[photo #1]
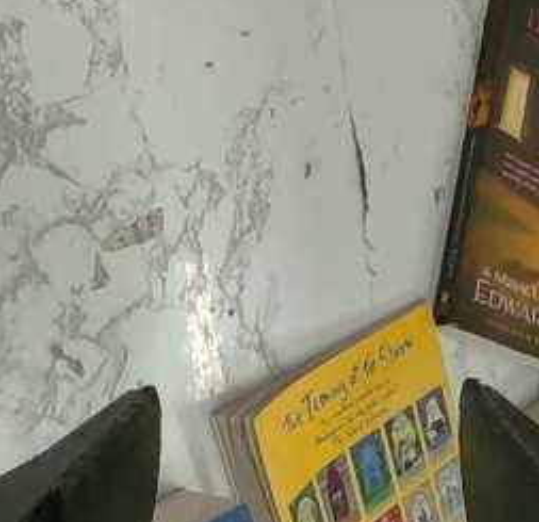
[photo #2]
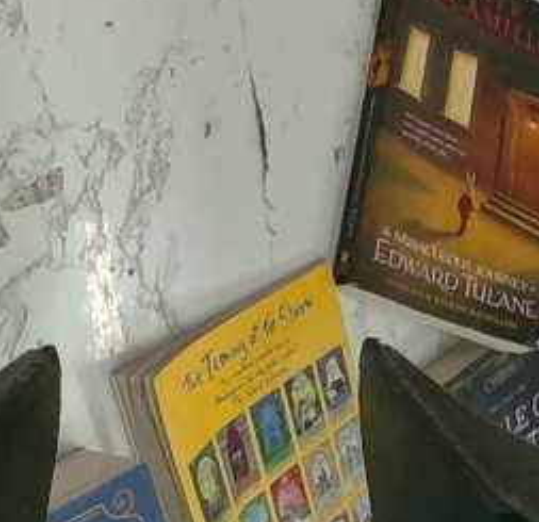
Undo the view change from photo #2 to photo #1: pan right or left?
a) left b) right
b)
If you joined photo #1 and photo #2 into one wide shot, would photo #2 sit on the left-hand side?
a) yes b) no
b)
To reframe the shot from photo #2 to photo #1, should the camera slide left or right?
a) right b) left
b)
